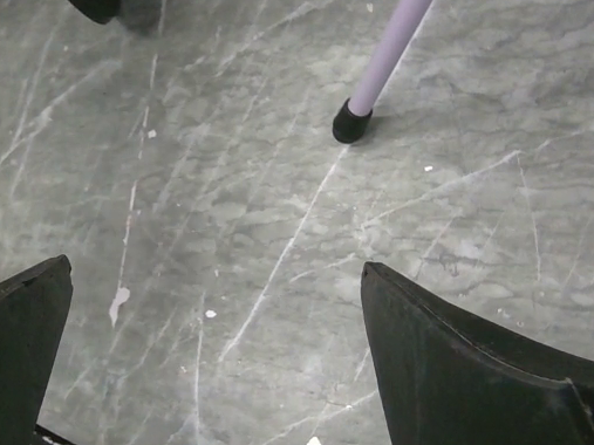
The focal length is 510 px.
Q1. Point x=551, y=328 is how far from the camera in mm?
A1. 279 millimeters or so.

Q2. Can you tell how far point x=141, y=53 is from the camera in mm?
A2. Its depth is about 384 millimeters.

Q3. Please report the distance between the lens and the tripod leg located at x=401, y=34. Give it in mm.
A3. Its depth is about 242 millimeters.

